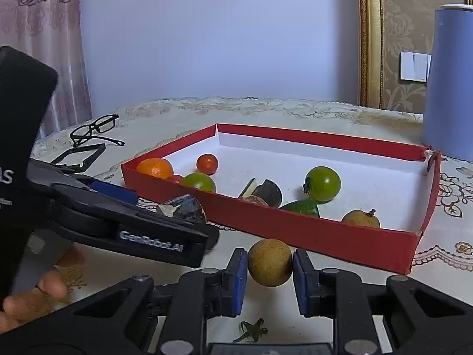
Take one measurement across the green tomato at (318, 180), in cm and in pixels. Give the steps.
True size ≈ 3.5 cm
Edges: (309, 171), (334, 196)
Size in the image = sqrt((334 - 309)^2 + (196 - 171)^2) = 35 px
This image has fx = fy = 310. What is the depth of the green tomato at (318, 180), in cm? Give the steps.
Depth = focal length * true size / size in the image = 310 * 3.5 / 35 = 31.0 cm
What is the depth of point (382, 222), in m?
0.269
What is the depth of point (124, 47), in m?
1.187
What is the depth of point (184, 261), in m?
0.157
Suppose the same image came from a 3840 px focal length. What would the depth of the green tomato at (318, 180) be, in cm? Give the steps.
Depth = focal length * true size / size in the image = 3840 * 3.5 / 35 = 384.0 cm
